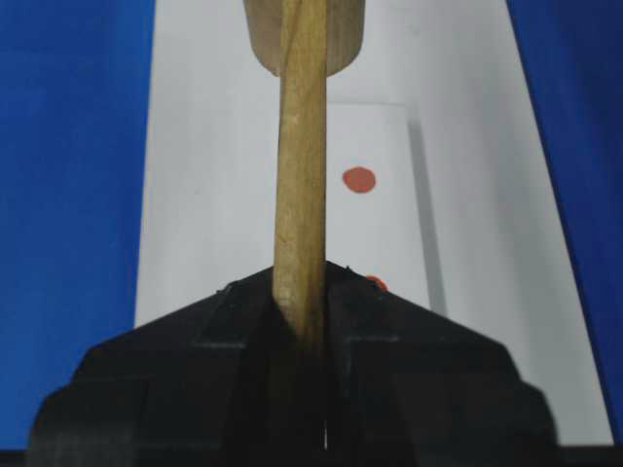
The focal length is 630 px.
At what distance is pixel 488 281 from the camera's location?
0.33m

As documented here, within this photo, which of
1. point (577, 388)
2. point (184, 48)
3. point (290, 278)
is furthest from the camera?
point (184, 48)

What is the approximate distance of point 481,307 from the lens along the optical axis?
1.072 feet

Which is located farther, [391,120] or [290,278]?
[391,120]

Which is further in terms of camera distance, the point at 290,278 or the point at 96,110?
the point at 96,110

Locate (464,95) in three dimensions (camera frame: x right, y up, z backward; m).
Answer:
(0.095, 0.089, -0.384)

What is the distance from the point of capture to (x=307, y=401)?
120 millimetres

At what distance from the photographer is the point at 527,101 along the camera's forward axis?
383 millimetres

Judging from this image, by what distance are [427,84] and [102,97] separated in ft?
0.64

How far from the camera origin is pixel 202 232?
34.0 cm

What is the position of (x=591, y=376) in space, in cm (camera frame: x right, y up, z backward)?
(14.0, -6.6, -31.2)

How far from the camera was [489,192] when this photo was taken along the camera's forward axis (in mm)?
356

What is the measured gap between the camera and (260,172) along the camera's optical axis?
1.170 feet

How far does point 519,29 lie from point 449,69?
0.196ft

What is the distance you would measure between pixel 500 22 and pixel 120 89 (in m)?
0.24

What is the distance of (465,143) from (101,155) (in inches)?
8.21

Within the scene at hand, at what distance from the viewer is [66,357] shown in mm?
307

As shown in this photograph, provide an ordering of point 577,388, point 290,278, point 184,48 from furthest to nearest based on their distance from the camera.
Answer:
point 184,48
point 577,388
point 290,278

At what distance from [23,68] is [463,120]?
0.26 metres

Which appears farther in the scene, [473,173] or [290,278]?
[473,173]

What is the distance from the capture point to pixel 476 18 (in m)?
0.41

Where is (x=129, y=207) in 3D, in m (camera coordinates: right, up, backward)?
(-0.096, 0.019, -0.343)

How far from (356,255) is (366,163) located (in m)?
0.05
